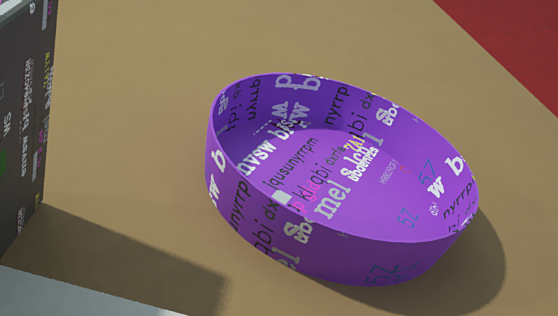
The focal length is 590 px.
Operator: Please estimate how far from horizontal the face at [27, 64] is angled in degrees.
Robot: roughly 90°
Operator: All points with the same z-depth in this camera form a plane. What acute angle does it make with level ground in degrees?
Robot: roughly 57°
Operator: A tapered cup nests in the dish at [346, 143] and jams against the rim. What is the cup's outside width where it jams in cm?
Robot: roughly 12.0 centimetres
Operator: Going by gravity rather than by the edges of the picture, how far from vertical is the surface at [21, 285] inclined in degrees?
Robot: roughly 90°
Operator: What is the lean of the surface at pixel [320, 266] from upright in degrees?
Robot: roughly 10°
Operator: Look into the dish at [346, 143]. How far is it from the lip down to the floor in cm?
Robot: roughly 2.5 centimetres
